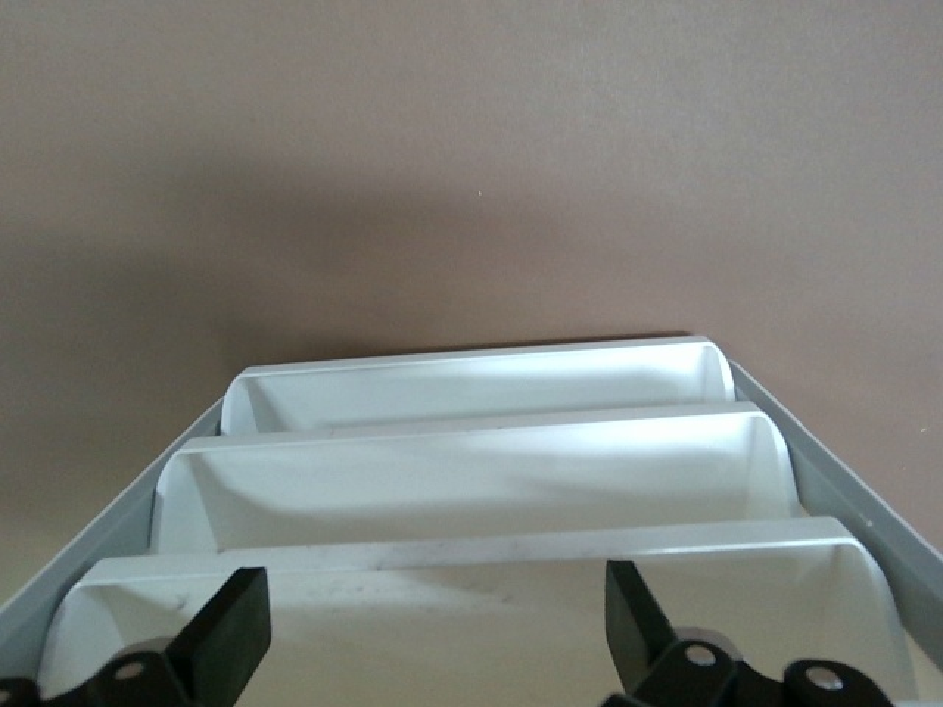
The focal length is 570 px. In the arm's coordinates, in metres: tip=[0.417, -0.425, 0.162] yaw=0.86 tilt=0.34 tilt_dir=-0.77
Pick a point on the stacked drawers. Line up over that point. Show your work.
Stacked drawers: pixel (473, 486)
Spot straight below the gripper: (455, 419)
Offset right in the image: about 0.008 m
Offset up in the image: about -0.029 m
Image right, in the arm's axes = (cos(yaw), sin(yaw)) = (cos(0.86), sin(0.86)) = (0.652, 0.758)
Image up, in the arm's axes = (-sin(yaw), cos(yaw)) = (-0.758, 0.652)
Move = offset right * image right + offset up * image up = 0.008 * (0.652, 0.758) + (-0.029) * (-0.758, 0.652) = (0.027, -0.013) m
Target = tip + move = (0.417, -0.425) + (0.027, -0.013) = (0.444, -0.438) m
Length of the move = sqrt(0.027^2 + (-0.013)^2) = 0.030 m
Lined up before moving (within 0.02 m)? 0.030 >= 0.02, so no
